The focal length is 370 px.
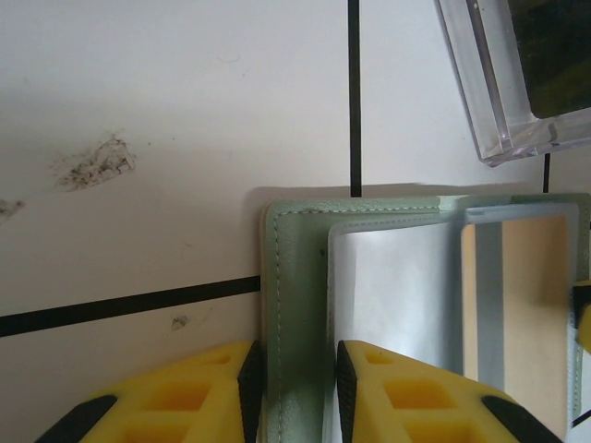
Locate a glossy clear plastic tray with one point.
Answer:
(476, 83)

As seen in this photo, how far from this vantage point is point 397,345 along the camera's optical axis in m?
0.109

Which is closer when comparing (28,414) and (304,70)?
(28,414)

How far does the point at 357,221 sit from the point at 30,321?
77 mm

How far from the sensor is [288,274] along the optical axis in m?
0.091

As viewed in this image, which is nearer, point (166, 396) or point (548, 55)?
point (166, 396)

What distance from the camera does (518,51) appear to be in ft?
0.430

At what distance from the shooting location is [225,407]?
61 millimetres

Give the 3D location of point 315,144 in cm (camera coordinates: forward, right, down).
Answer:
(9.7, 0.6, -2.1)

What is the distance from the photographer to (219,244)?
0.087 meters

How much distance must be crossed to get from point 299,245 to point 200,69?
0.047m

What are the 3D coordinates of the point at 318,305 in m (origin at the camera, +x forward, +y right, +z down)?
(0.095, 0.006, 0.021)

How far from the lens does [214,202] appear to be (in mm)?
85

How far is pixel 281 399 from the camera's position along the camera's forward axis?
3.65 inches

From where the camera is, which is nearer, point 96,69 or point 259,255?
point 96,69

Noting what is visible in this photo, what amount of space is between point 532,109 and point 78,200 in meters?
0.152

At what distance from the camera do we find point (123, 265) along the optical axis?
7.7cm

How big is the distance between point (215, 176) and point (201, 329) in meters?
0.036
